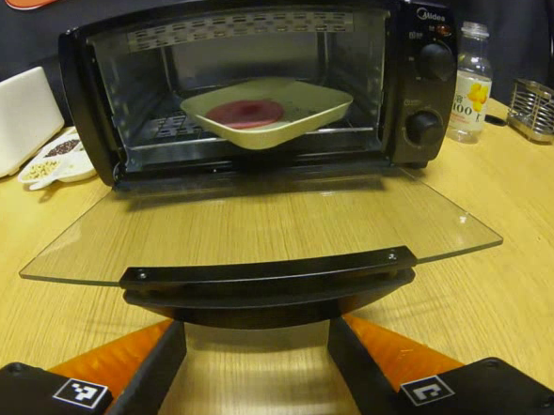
Operator: For the black electric oven at (262, 87) and the point at (88, 229), which is farther from the camera?
a. the black electric oven at (262, 87) b. the point at (88, 229)
Robot: a
Operator: Tell me the distance from the viewpoint to the point at (449, 237).
a. 2 inches b. 15 inches c. 4 inches d. 8 inches
Robot: d
Operator: Is it the point at (25, 229) or the point at (387, 16) that's farther from the camera?
a. the point at (25, 229) b. the point at (387, 16)
Robot: a
Operator: Measure the straight-line distance from the black electric oven at (262, 87) to the point at (9, 112).
a. 15 inches b. 23 inches c. 37 inches
Robot: a
Operator: Work out how far the point at (83, 204) is from the camera's viewpoint.
a. 6 inches b. 10 inches
Robot: b
Operator: From the camera, how far is the point at (193, 134)?
a. 11 inches b. 20 inches c. 36 inches
Robot: a
Operator: Please tell me the depth of the point at (9, 112) as seen from the camera.
a. 3 inches b. 5 inches c. 1 inch d. 11 inches
Robot: d
